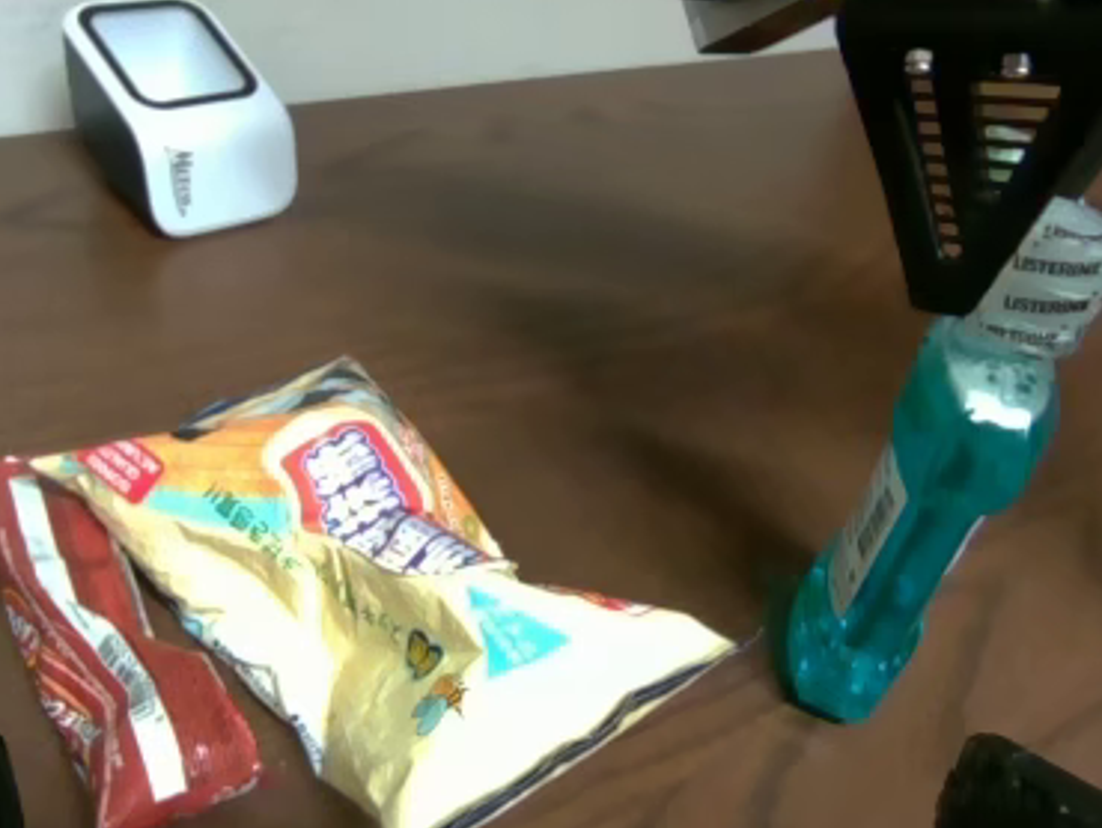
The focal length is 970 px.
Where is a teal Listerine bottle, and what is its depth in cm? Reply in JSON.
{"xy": [978, 409], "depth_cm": 25.1}
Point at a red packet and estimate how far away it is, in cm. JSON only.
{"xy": [156, 737], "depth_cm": 25.5}
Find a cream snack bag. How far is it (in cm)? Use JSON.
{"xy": [454, 677], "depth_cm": 24.4}
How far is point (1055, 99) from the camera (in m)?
0.22
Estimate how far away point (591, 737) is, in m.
0.29
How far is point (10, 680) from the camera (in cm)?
29.9
